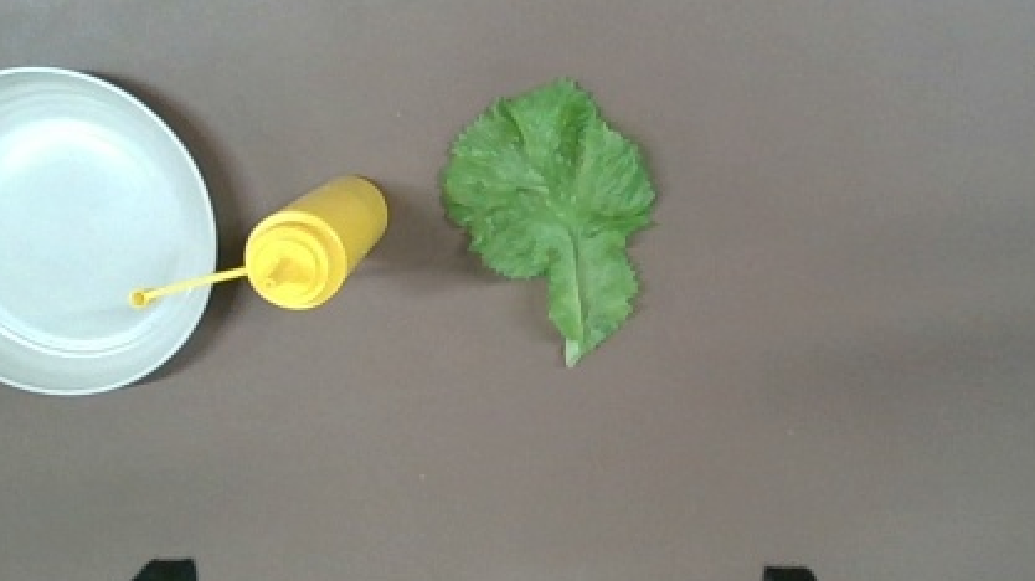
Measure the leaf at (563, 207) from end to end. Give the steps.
Real span ≈ 14.2 cm
Edges: (484, 115), (637, 294)
Span in the image = sqrt((637 - 484)^2 + (294 - 115)^2) = 235 px
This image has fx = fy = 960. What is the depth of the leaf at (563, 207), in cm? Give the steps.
Depth = focal length * real span / span in the image = 960 * 14.2 / 235 = 58.0 cm
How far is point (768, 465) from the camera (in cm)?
61.5
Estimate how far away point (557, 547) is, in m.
0.627
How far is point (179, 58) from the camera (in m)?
0.570
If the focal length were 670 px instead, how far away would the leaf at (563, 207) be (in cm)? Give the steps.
Depth = focal length * real span / span in the image = 670 * 14.2 / 235 = 40.5 cm
